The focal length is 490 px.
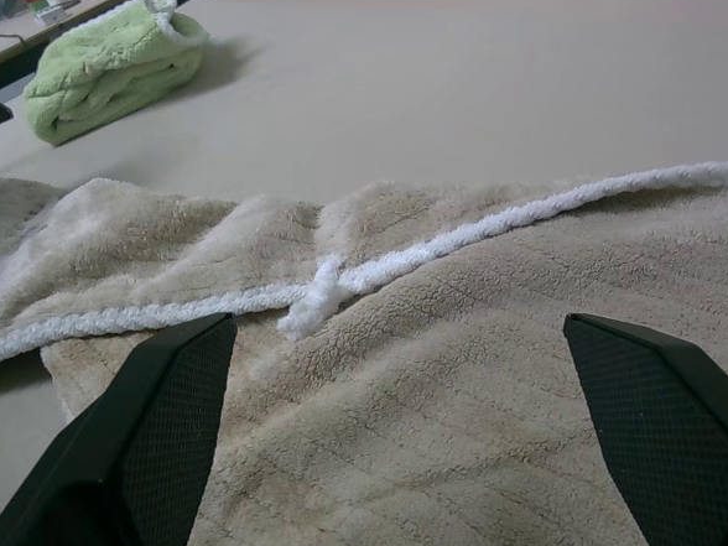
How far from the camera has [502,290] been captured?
6.51 inches

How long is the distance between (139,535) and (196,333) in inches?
1.27

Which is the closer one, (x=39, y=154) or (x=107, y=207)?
(x=107, y=207)

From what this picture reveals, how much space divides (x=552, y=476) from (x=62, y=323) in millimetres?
193

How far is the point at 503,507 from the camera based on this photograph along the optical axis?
0.13m

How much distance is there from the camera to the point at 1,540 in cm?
5.2

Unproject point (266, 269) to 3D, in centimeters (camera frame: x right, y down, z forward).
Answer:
(-4.0, -0.1, 20.1)

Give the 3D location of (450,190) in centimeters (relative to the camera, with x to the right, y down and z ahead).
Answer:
(3.6, -3.5, 20.9)

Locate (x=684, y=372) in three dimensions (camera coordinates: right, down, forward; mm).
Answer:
(46, 14, 71)

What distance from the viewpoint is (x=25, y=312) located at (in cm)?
21.0

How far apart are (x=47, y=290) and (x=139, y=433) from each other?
195 millimetres

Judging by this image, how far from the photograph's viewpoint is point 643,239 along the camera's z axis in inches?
6.71

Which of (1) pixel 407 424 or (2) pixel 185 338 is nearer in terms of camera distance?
(2) pixel 185 338

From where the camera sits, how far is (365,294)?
7.16 inches

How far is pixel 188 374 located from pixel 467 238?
12.9 centimetres

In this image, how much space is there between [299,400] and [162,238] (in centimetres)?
12.3

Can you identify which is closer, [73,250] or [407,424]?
[407,424]

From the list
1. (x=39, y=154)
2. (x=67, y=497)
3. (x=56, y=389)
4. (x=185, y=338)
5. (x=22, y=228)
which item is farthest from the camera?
(x=39, y=154)

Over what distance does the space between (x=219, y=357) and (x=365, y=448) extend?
69mm

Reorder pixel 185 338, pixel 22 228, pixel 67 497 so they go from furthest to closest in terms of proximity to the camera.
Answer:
pixel 22 228, pixel 185 338, pixel 67 497

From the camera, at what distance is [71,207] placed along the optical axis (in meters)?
0.26

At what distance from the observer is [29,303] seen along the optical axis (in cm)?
21.3

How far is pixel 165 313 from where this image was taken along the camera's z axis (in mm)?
193
